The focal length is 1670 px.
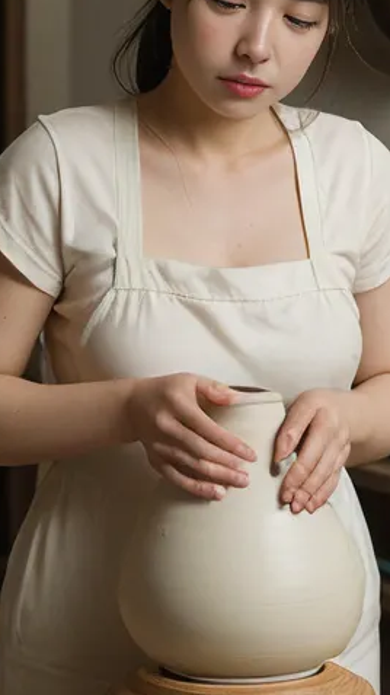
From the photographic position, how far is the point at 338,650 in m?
1.32

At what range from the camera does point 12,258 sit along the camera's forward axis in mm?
1487

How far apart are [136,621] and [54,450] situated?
0.20 meters

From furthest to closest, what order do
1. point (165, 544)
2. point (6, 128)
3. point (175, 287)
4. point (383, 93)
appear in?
point (6, 128) → point (383, 93) → point (175, 287) → point (165, 544)

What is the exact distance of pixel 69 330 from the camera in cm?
155

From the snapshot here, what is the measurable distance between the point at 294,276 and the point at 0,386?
0.30m

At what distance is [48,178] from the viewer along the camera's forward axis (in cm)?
151

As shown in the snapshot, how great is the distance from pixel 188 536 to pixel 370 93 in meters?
1.62

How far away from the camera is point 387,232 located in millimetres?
1622

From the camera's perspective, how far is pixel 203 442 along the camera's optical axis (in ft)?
4.20

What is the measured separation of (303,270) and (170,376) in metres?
0.27

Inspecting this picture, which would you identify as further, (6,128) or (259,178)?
(6,128)

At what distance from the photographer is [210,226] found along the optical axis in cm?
155

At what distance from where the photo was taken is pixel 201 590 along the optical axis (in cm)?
126

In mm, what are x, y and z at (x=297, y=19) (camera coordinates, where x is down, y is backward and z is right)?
(-283, -1434, 89)

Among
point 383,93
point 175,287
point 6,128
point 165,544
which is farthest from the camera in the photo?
point 6,128

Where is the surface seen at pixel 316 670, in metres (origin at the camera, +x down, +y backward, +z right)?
(0.25, -1.34, 0.10)

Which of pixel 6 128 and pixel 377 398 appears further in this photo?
pixel 6 128

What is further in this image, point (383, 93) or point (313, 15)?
point (383, 93)

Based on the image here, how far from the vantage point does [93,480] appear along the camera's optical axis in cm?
156

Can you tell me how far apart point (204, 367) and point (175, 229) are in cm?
13

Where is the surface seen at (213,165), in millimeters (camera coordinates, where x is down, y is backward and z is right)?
(-172, -1576, 17)
